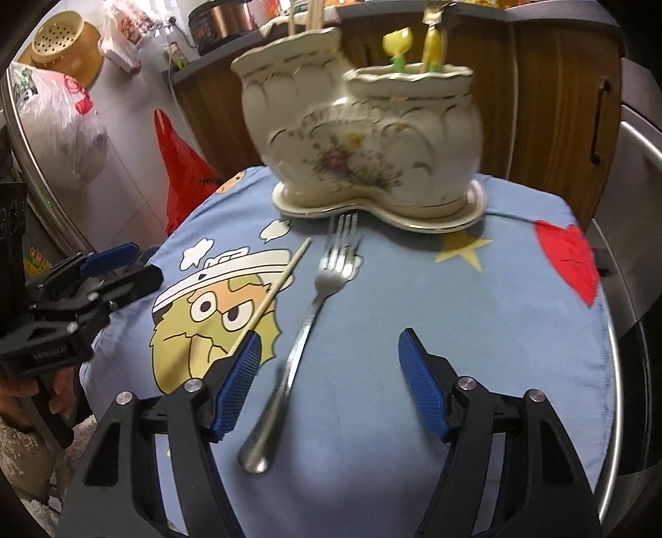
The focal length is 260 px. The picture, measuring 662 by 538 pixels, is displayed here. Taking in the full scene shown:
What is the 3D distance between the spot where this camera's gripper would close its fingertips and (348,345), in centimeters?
1.7

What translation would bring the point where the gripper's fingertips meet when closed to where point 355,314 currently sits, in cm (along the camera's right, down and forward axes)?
(1.6, -1.0, 2.4)

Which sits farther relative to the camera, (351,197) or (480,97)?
(480,97)

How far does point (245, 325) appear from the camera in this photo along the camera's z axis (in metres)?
0.17

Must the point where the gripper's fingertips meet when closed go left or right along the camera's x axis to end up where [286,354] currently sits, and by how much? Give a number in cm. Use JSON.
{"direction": "left", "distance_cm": 2.6}

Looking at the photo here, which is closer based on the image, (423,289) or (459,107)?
(459,107)

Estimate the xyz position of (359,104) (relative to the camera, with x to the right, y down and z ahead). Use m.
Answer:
(0.019, -0.098, 0.125)

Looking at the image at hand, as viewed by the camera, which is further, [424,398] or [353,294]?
[353,294]

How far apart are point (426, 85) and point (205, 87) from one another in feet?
3.21

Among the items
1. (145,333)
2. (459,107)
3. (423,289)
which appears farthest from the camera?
(145,333)

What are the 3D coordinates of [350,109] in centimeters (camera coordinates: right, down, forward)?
(1.3, -9.7, 13.0)

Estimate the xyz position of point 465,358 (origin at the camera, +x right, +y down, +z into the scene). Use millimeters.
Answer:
(74, 47, 117)

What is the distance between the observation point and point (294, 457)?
0.340ft

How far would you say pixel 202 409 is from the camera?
67 mm

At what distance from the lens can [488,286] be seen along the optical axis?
5.53 inches

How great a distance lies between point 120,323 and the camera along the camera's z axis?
0.20 m

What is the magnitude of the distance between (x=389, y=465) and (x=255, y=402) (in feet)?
0.27

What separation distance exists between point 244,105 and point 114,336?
0.25 metres

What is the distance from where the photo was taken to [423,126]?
0.11m

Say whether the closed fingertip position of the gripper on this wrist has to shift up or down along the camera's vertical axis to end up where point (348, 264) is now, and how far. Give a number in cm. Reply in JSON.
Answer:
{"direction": "up", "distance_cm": 4.2}

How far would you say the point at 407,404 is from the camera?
0.362 ft

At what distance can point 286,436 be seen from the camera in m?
0.11

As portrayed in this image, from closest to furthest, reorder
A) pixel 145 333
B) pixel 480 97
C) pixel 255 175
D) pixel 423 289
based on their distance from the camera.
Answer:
pixel 423 289, pixel 145 333, pixel 255 175, pixel 480 97

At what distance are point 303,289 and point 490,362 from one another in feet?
0.42

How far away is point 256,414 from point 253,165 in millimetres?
1003

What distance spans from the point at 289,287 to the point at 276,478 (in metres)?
0.13

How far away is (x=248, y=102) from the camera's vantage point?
0.14 metres
